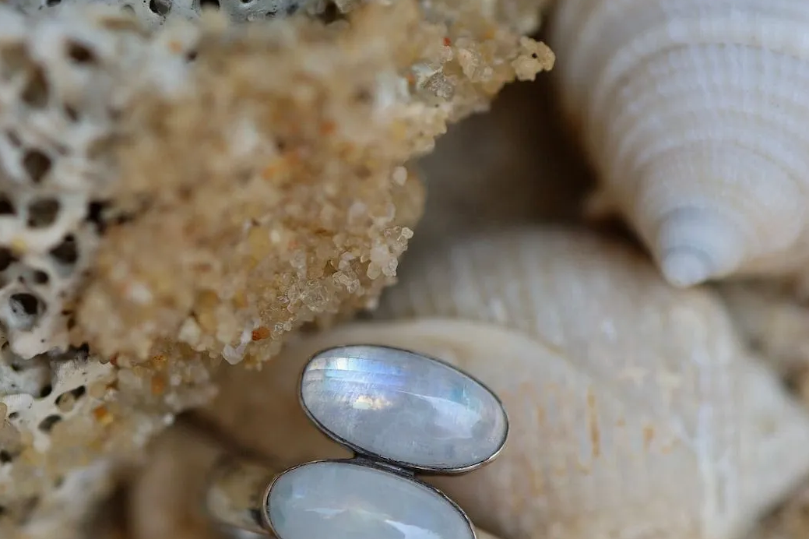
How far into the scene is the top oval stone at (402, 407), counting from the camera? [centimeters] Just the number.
7.8
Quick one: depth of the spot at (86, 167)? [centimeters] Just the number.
7.1
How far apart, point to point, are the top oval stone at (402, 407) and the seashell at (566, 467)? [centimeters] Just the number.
1.5
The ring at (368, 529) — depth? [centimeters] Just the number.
7.8
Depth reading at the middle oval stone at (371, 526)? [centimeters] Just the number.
7.8
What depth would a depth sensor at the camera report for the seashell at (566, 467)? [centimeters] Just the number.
8.9
